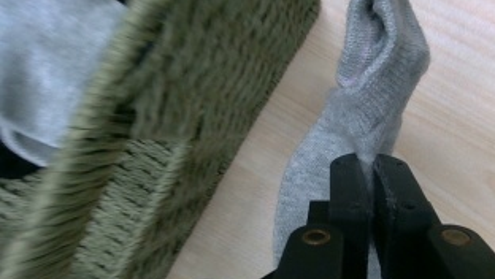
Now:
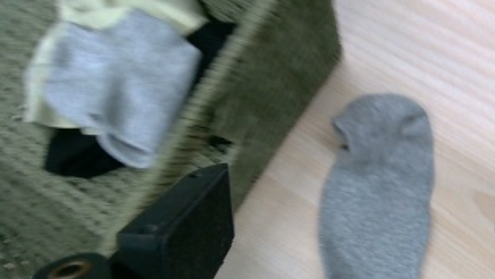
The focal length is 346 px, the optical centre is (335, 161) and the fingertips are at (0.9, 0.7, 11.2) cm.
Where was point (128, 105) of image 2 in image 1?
[39, 90]
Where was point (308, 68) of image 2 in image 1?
[277, 31]
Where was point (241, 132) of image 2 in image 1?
[187, 127]
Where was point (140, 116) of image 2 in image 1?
[56, 105]
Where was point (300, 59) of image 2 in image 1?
[265, 19]
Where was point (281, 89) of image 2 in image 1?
[241, 62]
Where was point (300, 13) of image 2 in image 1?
out of view
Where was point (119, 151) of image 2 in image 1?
[32, 152]
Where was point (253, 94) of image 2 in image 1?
[194, 76]
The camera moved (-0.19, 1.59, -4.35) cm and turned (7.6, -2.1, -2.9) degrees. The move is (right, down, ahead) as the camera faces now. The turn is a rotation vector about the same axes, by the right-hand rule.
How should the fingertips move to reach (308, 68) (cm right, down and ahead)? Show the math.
Same point in image 1: (277, 31)
Lens distortion: small
With the camera's turn undone = (277, 31) rotated by (-7.6, 2.1, 2.9) degrees = (297, 79)
Shift in x = 297 − 308 = -11 px
Pixels from centre = 297 − 335 = -38 px
Depth = (focal length × move right − pixels from centre × move ahead) ÷ shift = (346 × (-0.19) − (-38) × (-4.35)) ÷ (-11) = (-65.74 − 165.3) ÷ (-11) = -231.04 ÷ (-11) = 21.0 cm
Right of the camera = (x − centre x) × depth ÷ focal length = (308 − 335) × 21.0 ÷ 346 = -1.6 cm
Down from the camera = (y − centre y) × depth ÷ focal length = (68 − 161) × 21.0 ÷ 346 = -5.6 cm
From the fingertips = (right, down, depth) − fingertips = (-1.6, -5.6, 21.0) − (0.9, 0.7, 11.2) = (-2.5, -6.3, 9.8) cm
Is that point where the fingertips would close? no
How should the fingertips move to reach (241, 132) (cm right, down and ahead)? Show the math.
Same point in image 1: (187, 127)
Lens distortion: small
With the camera's turn undone = (187, 127) rotated by (-7.6, 2.1, 2.9) degrees = (203, 166)
Shift in x = 203 − 241 = -38 px
Pixels from centre = 203 − 335 = -132 px
Depth = (focal length × move right − pixels from centre × move ahead) ÷ shift = (346 × (-0.19) − (-132) × (-4.35)) ÷ (-38) = (-65.74 − 574.2) ÷ (-38) = -639.94 ÷ (-38) = 16.8 cm
Right of the camera = (x − centre x) × depth ÷ focal length = (241 − 335) × 16.8 ÷ 346 = -4.6 cm
Down from the camera = (y − centre y) × depth ÷ focal length = (132 − 161) × 16.8 ÷ 346 = -1.4 cm
From the fingertips = (right, down, depth) − fingertips = (-4.6, -1.4, 16.8) − (0.9, 0.7, 11.2) = (-5.5, -2.1, 5.6) cm
Is that point where the fingertips would close? no
